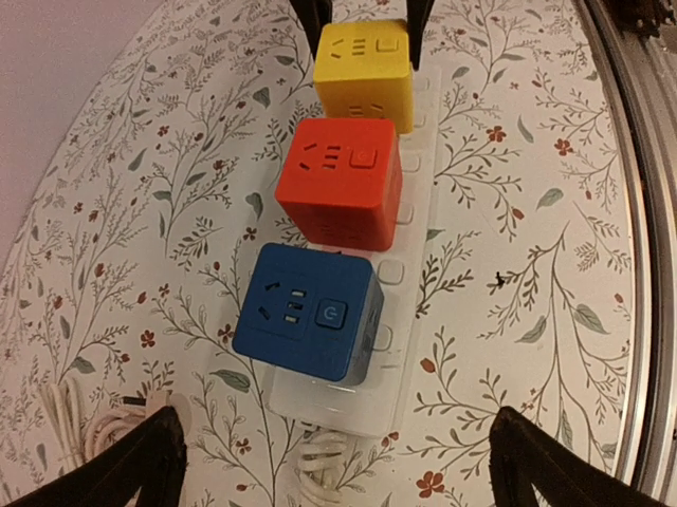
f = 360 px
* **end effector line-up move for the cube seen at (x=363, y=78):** Right: 1.5 centimetres and up: 9.5 centimetres
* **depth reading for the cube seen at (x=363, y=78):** 19.4 centimetres
